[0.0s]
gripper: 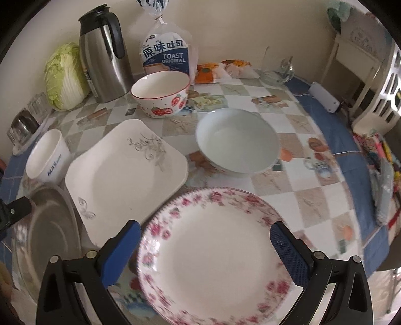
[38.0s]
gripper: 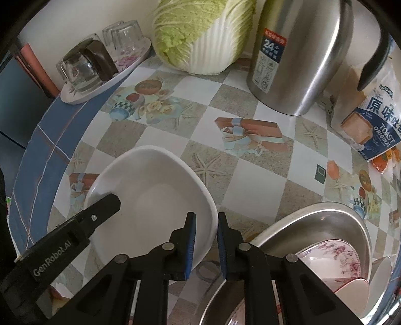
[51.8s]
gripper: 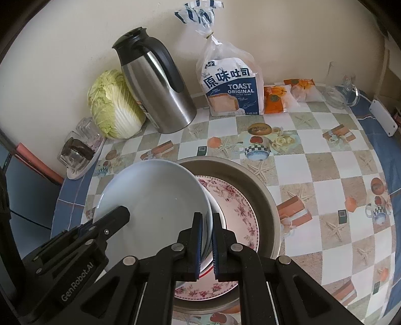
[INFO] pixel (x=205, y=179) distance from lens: 23cm
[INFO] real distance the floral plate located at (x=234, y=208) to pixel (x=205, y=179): 6cm
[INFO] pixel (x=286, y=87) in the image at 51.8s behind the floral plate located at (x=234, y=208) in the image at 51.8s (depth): 10cm
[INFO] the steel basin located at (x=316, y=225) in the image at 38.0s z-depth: 10cm
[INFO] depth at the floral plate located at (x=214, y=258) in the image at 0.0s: 16cm
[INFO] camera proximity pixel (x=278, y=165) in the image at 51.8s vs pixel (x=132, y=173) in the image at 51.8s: Pixel (x=132, y=173) in the image at 51.8s
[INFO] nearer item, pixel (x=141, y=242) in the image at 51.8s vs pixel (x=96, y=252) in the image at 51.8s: Pixel (x=96, y=252) in the image at 51.8s
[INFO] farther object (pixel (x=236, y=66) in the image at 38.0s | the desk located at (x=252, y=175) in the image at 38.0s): Pixel (x=236, y=66) in the image at 38.0s
